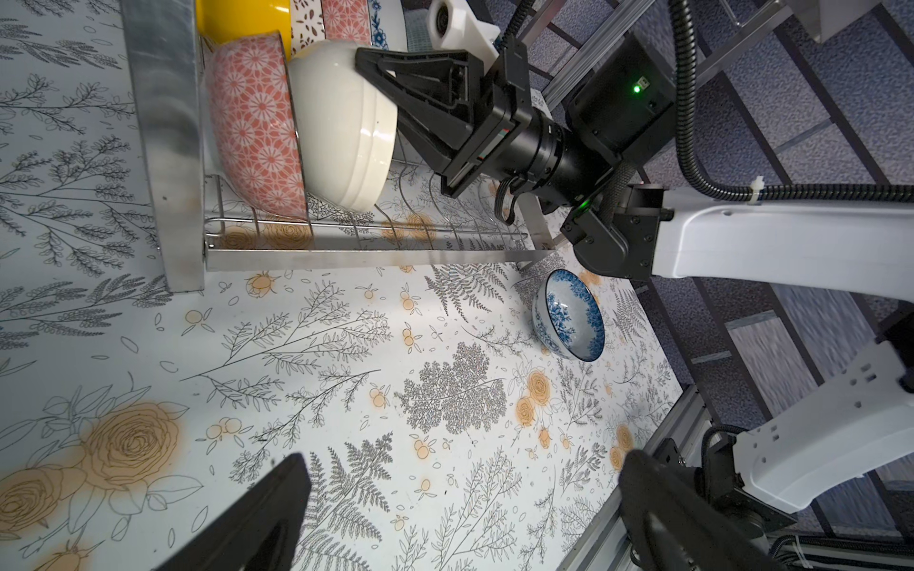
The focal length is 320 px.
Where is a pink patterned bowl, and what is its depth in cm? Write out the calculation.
Position in the image: (252, 115)
Endpoints: (215, 137), (294, 124)
Span in the image = sqrt((294 - 215)**2 + (137 - 124)**2) = 80 px
Actual span ~ 4.7 cm
Depth = focal length * actual span / span in the image = 320 * 4.7 / 80 = 18.8 cm
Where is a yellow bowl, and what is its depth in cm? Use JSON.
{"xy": [230, 20], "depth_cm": 22.8}
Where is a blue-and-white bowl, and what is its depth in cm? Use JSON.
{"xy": [569, 328], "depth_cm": 46.4}
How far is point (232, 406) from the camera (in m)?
0.223
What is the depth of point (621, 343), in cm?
57.3
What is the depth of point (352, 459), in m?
0.255
